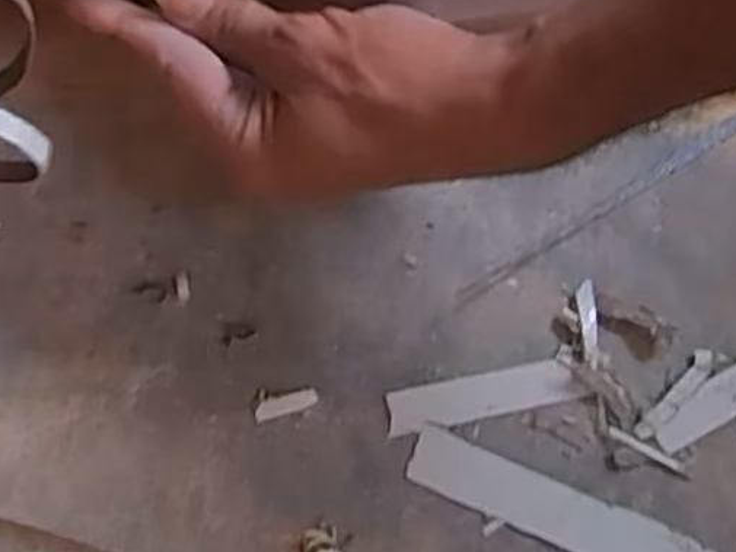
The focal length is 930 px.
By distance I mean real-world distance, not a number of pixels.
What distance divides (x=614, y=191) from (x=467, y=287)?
0.283 ft

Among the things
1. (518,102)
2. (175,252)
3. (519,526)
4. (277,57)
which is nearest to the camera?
(518,102)

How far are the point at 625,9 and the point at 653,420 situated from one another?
19.8 cm

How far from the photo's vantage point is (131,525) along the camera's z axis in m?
0.386

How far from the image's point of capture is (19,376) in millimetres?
409

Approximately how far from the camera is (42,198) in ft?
1.450

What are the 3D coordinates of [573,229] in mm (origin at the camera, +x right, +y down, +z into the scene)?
(95, -22, 435)

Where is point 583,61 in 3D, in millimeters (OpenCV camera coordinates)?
(63, -63, 277)

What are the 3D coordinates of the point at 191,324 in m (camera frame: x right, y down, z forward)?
(-0.080, 0.022, 0.419)

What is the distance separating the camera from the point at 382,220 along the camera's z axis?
1.434 feet

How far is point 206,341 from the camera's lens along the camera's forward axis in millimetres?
416

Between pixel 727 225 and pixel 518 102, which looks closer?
pixel 518 102

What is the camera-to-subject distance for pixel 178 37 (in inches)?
13.05

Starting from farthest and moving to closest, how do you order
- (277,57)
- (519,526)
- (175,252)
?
1. (175,252)
2. (519,526)
3. (277,57)

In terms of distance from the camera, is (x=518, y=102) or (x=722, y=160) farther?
(x=722, y=160)

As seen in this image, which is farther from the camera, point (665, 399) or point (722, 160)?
point (722, 160)

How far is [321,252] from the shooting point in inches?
16.99

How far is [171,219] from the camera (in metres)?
0.438

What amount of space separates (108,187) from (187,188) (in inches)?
1.51

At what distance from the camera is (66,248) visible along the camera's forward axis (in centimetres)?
43.3

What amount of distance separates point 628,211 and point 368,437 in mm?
162

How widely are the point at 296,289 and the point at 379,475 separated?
0.092 metres

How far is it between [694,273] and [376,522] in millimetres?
184
